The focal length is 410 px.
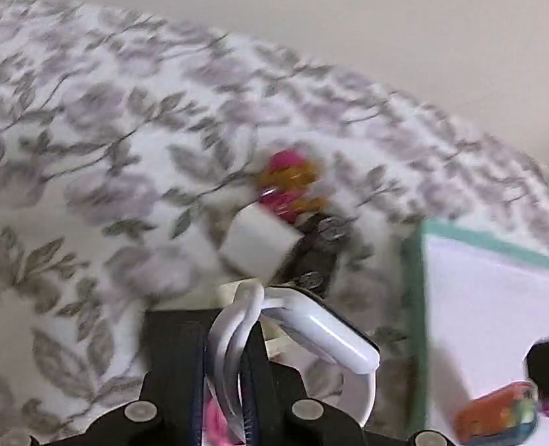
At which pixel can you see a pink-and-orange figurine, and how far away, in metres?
(286, 179), 0.313 metres

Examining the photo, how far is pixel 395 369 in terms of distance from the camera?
277 mm

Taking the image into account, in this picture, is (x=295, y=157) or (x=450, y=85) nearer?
(x=295, y=157)

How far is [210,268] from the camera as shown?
0.286 metres

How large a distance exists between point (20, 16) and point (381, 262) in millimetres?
542

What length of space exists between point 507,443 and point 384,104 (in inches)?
14.81

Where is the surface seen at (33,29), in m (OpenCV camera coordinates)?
(-0.299, -0.254, 0.407)

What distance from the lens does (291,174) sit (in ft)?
1.028

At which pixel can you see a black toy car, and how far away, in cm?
[316,251], 28.7 cm

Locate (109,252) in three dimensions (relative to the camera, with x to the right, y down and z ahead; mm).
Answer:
(-117, 21, 272)

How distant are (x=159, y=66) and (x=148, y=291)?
0.261 metres

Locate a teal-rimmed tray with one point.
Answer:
(414,304)

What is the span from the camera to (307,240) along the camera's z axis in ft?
0.961

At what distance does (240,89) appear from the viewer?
0.408 meters

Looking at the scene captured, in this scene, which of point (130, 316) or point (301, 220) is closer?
point (130, 316)

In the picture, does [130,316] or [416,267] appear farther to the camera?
[416,267]

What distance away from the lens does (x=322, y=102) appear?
42.6 centimetres

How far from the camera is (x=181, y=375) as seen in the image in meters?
0.092

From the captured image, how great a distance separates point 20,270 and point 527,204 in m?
0.531

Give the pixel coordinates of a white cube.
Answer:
(253,245)

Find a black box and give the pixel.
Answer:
[165,324]

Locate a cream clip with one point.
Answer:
(227, 292)

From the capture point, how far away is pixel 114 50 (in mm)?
406
